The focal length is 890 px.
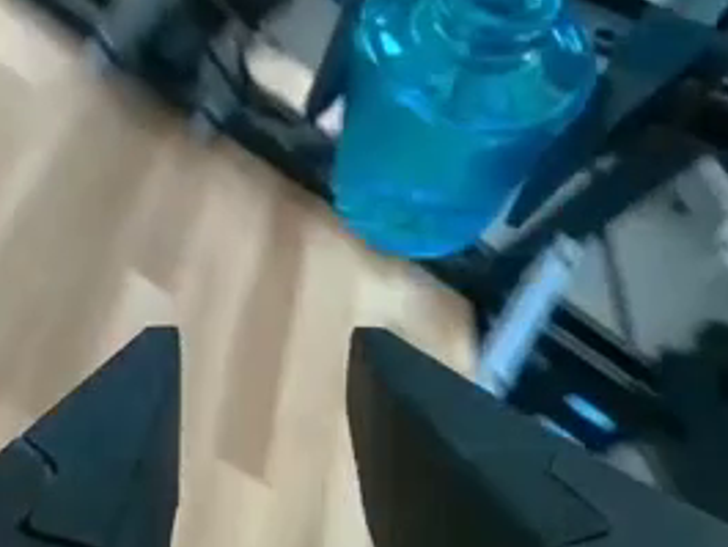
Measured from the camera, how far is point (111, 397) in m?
0.081

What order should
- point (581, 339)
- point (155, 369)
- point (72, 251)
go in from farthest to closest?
point (581, 339) → point (72, 251) → point (155, 369)

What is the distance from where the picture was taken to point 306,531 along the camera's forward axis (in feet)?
1.898

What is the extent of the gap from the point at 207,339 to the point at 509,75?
402 mm

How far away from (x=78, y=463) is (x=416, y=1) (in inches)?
8.45

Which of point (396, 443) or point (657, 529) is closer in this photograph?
point (657, 529)

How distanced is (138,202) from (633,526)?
61.2cm

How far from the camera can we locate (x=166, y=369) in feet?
0.297

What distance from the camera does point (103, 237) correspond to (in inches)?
23.63

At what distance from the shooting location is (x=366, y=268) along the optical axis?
0.799 m

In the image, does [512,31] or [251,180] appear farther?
[251,180]

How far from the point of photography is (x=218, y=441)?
0.571 m

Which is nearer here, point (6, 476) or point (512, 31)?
point (6, 476)

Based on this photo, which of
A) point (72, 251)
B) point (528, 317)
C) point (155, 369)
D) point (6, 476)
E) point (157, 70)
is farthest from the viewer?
point (528, 317)

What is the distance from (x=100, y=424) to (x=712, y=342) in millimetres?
949

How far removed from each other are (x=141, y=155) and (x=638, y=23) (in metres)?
0.473

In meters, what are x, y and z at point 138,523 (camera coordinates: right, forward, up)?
(-0.018, 0.071, -0.020)

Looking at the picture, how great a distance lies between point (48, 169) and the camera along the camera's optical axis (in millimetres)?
600

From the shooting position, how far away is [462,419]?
0.083 m

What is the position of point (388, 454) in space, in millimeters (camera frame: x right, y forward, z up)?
(2, 95, -18)

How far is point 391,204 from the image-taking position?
28.8 cm

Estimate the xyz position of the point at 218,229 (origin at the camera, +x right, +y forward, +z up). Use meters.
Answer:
(-0.116, 0.692, 0.034)
